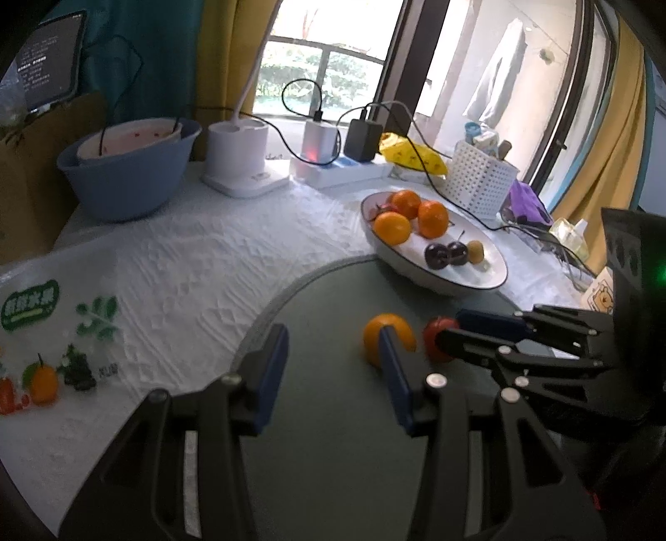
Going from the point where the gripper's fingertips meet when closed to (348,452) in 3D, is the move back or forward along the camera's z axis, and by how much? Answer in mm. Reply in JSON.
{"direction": "back", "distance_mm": 18}

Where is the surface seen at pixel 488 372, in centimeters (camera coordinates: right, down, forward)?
(12.8, 8.4, 16.7)

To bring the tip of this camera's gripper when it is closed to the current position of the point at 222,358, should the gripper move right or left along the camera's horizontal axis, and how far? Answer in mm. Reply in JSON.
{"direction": "left", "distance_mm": 65}

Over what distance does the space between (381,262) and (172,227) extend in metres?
0.203

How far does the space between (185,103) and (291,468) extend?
0.395 metres

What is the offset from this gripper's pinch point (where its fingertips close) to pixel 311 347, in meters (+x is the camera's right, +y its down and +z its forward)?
(-0.012, 0.015, 0.028)

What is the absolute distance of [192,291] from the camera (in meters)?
0.167

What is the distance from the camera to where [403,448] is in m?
0.118

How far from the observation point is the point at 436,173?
1.440 feet

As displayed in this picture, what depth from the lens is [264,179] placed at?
0.297m

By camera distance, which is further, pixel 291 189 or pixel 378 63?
pixel 378 63

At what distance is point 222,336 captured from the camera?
5.84 inches

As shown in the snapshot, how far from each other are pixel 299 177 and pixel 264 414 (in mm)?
321

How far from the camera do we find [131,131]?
7.85 inches

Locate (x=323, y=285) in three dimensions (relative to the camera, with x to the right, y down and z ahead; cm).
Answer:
(-0.6, 1.3, 20.1)

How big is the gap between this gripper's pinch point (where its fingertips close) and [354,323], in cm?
5.3

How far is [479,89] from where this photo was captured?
1.190 meters

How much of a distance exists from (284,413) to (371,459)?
0.180 feet

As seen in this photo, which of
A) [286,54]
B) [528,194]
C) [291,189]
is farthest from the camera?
[286,54]

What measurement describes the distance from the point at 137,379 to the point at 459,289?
23.8cm

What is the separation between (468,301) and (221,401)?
0.233 metres

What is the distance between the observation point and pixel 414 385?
75 millimetres

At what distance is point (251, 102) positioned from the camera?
289 mm

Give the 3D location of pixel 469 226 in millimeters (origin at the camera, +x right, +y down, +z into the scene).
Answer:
(184, -57, 300)

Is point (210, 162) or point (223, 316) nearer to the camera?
point (223, 316)

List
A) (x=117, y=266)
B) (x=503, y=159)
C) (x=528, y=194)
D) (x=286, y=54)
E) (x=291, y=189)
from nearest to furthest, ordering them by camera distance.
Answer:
(x=117, y=266)
(x=291, y=189)
(x=503, y=159)
(x=528, y=194)
(x=286, y=54)

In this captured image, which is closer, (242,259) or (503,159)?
(242,259)
